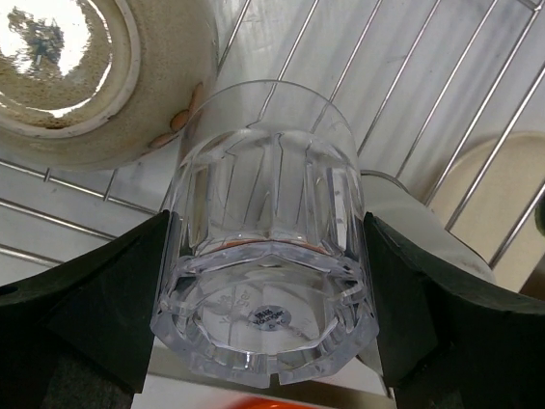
distance from fingertips to the bowl at column 61, row 52	91 mm.
